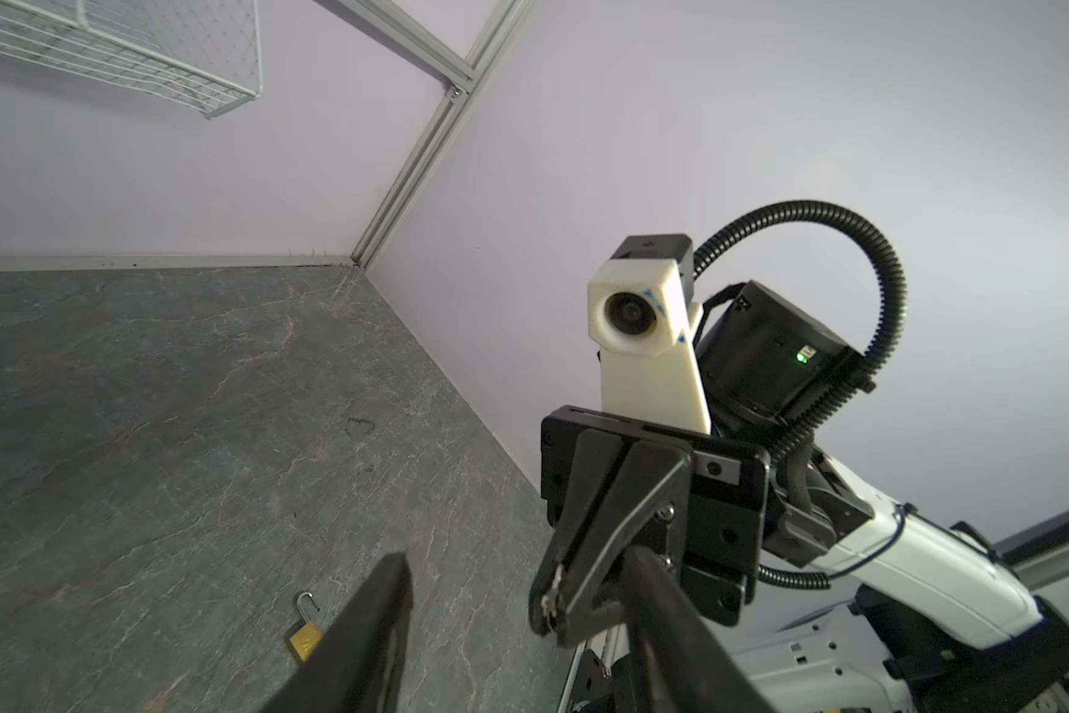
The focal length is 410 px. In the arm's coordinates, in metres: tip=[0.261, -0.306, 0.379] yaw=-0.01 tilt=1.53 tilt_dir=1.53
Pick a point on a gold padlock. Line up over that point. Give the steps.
Gold padlock: at (305, 632)
Spot straight below the gripper: below the image
Gap right in the image ≈ 0.043 m
Gap up in the image ≈ 0.145 m
Image right, in the arm's axes = (cos(yaw), sin(yaw)) = (cos(-0.01), sin(-0.01)) = (1.000, -0.010)
Image up, in the arm's axes = (-sin(yaw), cos(yaw)) = (0.010, 1.000)
Move = gap right * image right + gap up * image up = 0.043 * (1.000, -0.010) + 0.145 * (0.010, 1.000) = (0.044, 0.145) m
Target = tip + move = (0.261, -0.306) + (0.044, 0.145) = (0.305, -0.161) m
Length of the move = sqrt(0.044^2 + 0.145^2) = 0.152 m
Lined up before the move (within 0.02 m)? 0.152 >= 0.02, so no
